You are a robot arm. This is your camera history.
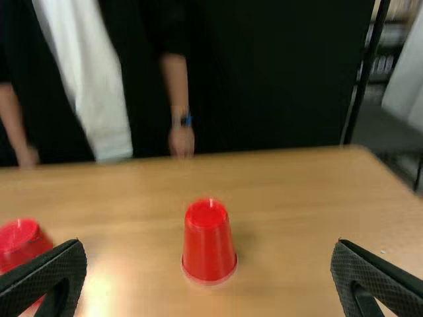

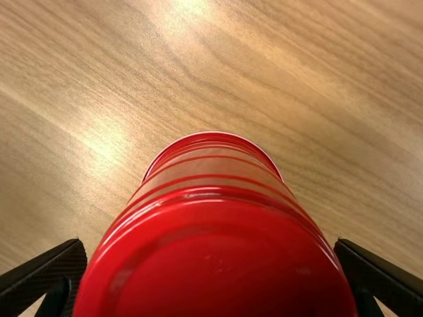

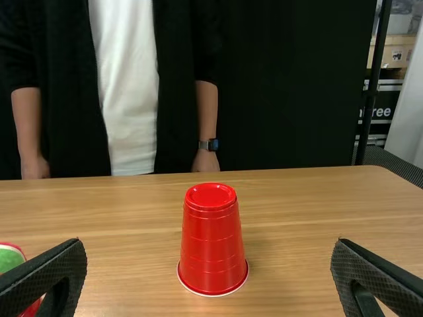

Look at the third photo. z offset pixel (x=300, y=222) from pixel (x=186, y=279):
11.8 centimetres
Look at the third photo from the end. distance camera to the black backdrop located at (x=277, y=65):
85.0 centimetres
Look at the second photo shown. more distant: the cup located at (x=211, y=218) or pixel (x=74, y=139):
Pixel (x=74, y=139)
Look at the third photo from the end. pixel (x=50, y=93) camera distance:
64.5 centimetres
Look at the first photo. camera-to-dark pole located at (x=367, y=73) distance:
107.3 centimetres
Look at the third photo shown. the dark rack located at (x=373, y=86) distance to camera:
104.4 centimetres
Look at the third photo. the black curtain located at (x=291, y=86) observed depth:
85.5 centimetres
